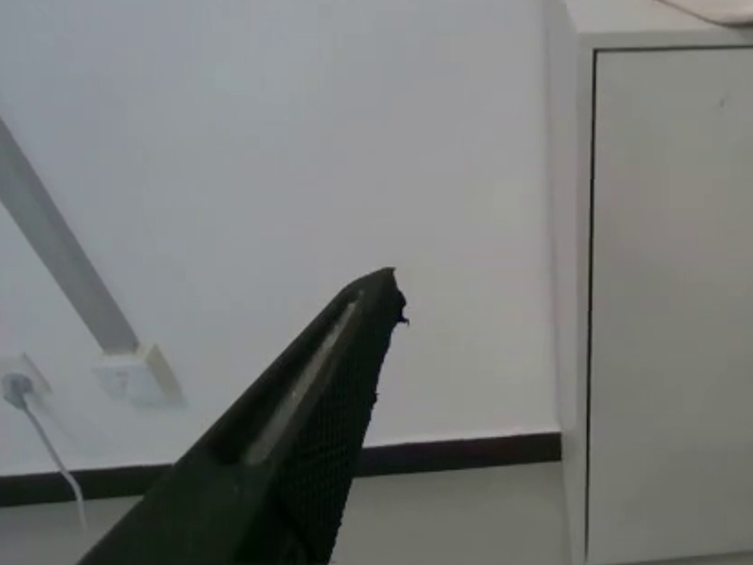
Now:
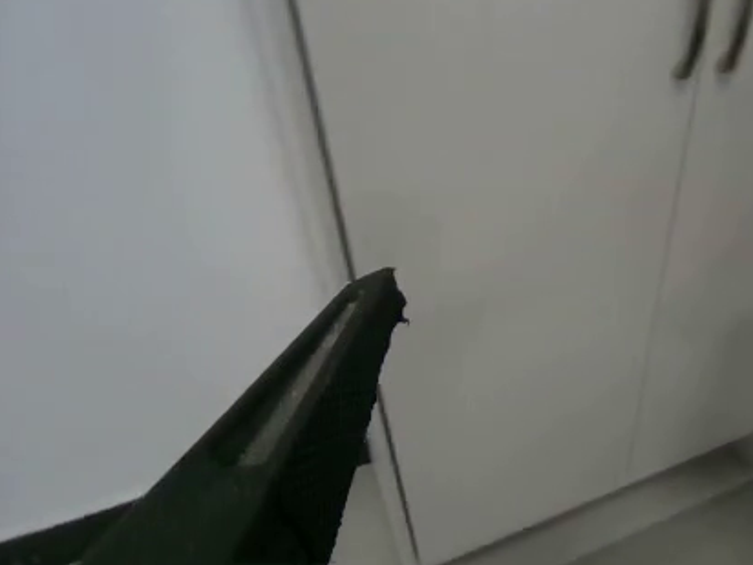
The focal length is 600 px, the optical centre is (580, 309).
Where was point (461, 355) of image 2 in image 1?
[661, 413]
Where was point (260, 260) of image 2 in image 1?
[518, 296]
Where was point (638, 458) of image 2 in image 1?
out of view
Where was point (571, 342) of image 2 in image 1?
[749, 418]
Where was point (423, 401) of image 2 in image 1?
[625, 440]
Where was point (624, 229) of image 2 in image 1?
out of view
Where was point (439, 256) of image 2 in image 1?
[661, 342]
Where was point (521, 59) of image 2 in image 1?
[752, 216]
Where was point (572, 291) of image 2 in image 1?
out of view
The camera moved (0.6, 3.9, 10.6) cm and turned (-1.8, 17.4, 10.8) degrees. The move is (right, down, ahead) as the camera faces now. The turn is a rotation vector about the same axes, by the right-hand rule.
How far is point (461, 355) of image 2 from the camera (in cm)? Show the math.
Match in image 1: (661, 413)
Lens distortion: small
With the camera's turn undone = (661, 413) rotated by (1.8, -17.4, -10.8) degrees = (495, 394)
Disparity in y = 394 - 355 = 39 px
Pixels from centre = 394 - 309 = 85 px
Depth = (focal length · move down - pixels from centre · move ahead) / disparity = (600 · 3.9 - 85 · 10.6) / 39 = (2340 - 901) / 39 = 1439 / 39 = 36.9 cm
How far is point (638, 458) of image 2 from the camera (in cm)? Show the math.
Match in image 1: out of view, so can't triangulate
Estimated depth ≈ 57.3 cm
